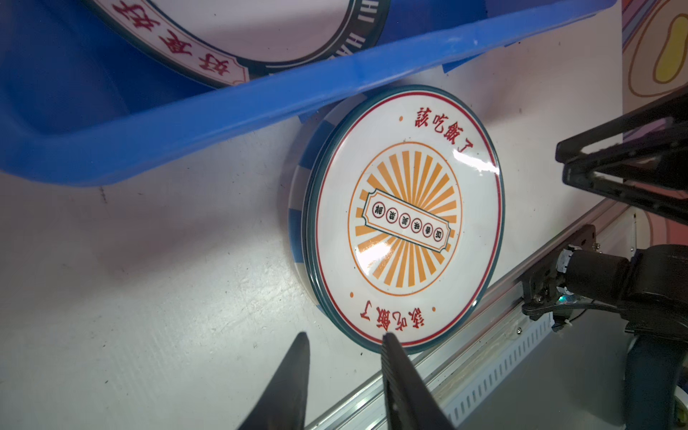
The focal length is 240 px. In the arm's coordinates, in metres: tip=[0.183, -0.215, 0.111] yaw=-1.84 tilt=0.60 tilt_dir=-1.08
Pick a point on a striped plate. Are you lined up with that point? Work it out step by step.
Striped plate: pixel (296, 223)
Spot straight below the gripper: (283, 273)
Offset right in the picture ≈ 0.004 m
Offset up in the picture ≈ 0.038 m
Picture right, in the arm's axes = (cos(yaw), sin(yaw)) = (cos(-1.84), sin(-1.84)) = (-0.266, -0.964)
Picture up, in the arm's axes = (-sin(yaw), cos(yaw)) = (0.964, -0.266)
Move = offset right * picture right + offset up * picture up = 0.004 * (-0.266, -0.964) + 0.038 * (0.964, -0.266) = (0.036, -0.014) m
Target = tip + move = (0.183, -0.215) + (0.036, -0.014) = (0.219, -0.229) m
Distance to move = sqrt(0.036^2 + (-0.014)^2) = 0.039 m
Lined up (within 0.02 m)? 0.039 >= 0.02, so no
